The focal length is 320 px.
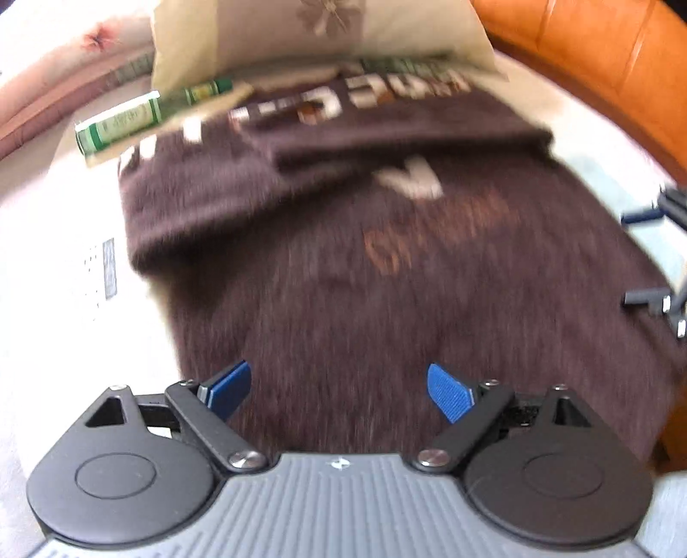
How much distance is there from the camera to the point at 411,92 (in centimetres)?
32.8

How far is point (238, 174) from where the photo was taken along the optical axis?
0.246m

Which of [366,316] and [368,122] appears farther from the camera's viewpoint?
[368,122]

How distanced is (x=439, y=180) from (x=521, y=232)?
8.8cm

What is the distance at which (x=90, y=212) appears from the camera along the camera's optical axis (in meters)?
0.253

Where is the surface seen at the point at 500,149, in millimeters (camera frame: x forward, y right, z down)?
(297, 171, -148)

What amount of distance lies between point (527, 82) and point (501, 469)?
0.793 meters

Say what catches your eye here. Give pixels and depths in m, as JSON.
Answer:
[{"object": "beige pillow", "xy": [322, 38], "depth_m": 0.400}, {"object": "green box", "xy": [125, 125], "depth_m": 0.311}, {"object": "dark brown fuzzy sweater", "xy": [343, 266], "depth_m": 0.221}]

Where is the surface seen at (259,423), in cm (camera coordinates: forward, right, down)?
(16.9, -4.8, 8.0)

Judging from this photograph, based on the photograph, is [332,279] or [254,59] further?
[254,59]

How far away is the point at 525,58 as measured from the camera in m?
0.586

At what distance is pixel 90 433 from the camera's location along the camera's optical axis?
55 mm

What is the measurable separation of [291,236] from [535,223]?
0.216m

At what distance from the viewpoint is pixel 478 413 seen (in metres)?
0.076

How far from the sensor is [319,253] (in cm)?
22.6

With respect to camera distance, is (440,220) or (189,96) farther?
(189,96)

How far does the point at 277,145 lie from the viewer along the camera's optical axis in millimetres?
255

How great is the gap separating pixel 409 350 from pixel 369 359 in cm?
2.6
